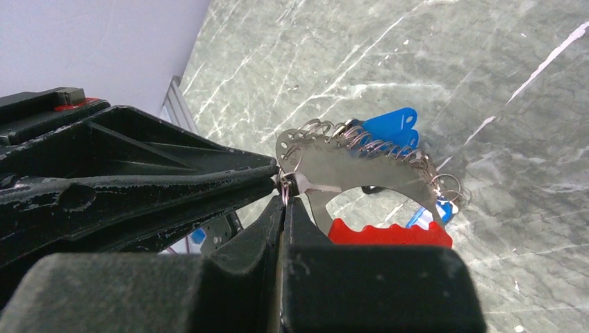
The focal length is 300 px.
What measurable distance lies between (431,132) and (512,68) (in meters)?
0.07

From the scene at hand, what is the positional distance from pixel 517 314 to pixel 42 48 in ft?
2.33

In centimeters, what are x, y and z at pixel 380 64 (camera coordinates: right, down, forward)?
(7.7, -9.6, 28.7)

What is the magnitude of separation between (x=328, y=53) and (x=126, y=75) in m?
0.46

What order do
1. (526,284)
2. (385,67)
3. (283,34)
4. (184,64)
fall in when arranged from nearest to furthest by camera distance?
(526,284)
(385,67)
(283,34)
(184,64)

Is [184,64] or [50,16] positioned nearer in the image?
[50,16]

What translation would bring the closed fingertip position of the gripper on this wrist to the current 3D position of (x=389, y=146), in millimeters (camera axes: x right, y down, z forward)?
(64, -31, 48)

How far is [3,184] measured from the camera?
8.6cm

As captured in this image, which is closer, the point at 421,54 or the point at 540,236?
the point at 540,236

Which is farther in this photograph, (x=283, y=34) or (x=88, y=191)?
(x=283, y=34)

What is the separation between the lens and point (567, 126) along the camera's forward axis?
0.19m

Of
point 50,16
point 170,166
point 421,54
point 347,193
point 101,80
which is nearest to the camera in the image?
point 170,166

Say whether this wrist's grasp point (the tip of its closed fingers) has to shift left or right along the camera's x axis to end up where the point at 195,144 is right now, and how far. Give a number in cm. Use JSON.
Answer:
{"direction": "left", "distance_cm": 4.5}

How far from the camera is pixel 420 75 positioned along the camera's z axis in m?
0.26

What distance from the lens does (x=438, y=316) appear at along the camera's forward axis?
29 millimetres

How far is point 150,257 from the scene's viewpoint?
0.03m

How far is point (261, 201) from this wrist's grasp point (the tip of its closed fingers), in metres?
0.27

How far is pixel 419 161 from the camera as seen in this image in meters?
0.21

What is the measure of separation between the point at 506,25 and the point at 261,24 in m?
0.31

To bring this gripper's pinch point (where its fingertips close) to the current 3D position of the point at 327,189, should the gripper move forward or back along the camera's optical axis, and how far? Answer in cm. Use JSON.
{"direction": "forward", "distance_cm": 2.3}

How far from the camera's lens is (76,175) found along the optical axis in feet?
0.38

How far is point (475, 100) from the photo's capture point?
22.7cm

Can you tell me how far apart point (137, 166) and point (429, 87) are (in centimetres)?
22.8

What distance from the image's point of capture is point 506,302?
209mm

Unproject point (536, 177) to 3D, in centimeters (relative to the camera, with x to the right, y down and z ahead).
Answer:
(15.8, 0.9, 19.9)

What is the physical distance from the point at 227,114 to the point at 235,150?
362 mm

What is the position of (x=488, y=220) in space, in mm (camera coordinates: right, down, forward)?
(138, 41, 218)
